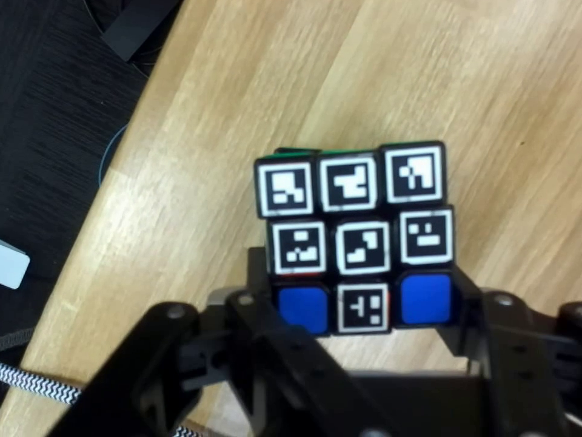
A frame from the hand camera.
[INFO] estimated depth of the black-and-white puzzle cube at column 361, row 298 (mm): 131
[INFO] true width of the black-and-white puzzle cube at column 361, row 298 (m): 0.015
